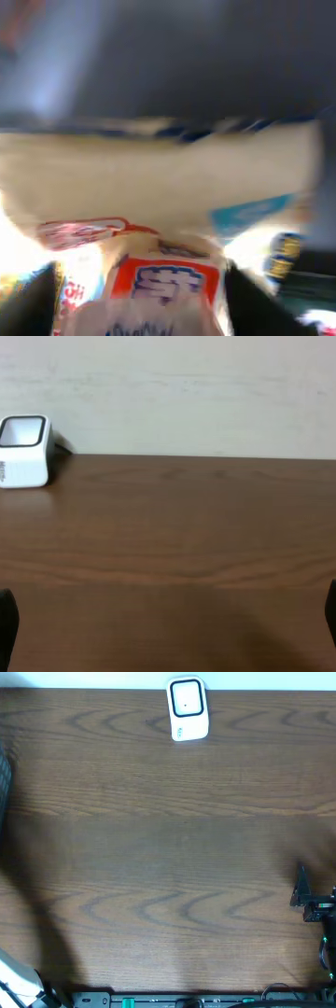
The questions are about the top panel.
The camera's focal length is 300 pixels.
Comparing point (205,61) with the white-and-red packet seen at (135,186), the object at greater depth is point (205,61).
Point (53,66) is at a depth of 4.9 in.
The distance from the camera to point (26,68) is 4.7 in.
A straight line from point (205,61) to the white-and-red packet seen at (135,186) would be 2.5 in long.
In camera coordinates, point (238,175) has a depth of 4.3 in.
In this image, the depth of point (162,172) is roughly 4.2 in.
